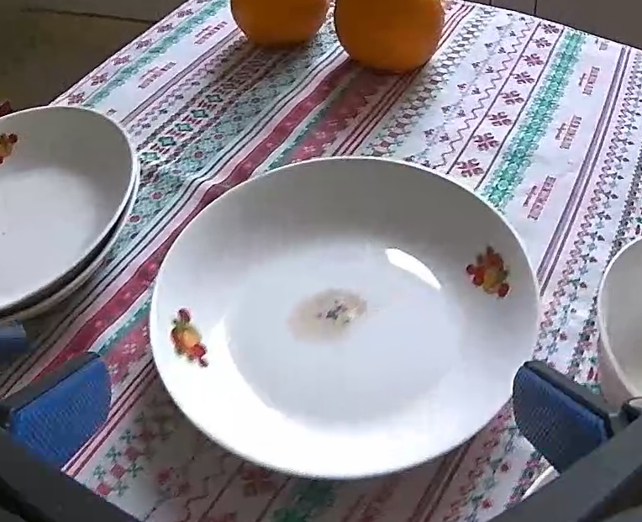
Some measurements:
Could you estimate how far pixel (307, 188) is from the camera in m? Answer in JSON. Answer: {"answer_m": 0.347}
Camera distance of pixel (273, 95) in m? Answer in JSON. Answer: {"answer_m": 0.448}
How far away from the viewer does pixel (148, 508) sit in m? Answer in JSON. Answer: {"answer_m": 0.259}
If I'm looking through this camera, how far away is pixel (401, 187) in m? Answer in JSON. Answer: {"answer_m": 0.340}
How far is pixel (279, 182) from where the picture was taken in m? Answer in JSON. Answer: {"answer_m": 0.345}
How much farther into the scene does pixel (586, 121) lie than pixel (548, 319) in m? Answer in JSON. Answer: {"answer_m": 0.100}
